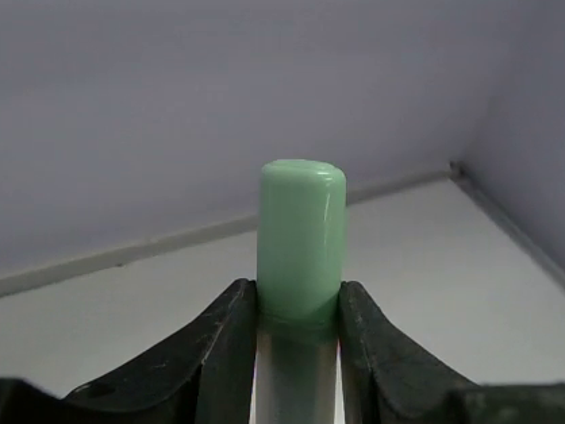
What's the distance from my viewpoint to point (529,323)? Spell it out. Six hundred thirty-eight millimetres.
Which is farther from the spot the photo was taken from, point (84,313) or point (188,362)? Point (84,313).
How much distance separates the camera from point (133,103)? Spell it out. Five hundred fifty-five millimetres.
